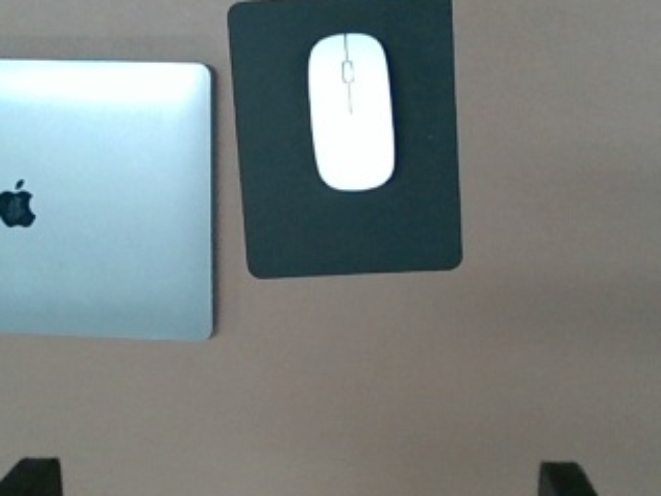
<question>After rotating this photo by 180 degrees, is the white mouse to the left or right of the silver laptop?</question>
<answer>Left.</answer>
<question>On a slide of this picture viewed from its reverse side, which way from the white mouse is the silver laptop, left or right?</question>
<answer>Right.</answer>
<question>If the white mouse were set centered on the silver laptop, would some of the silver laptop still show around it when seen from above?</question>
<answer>Yes.</answer>
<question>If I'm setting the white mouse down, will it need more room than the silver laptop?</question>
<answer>No.</answer>
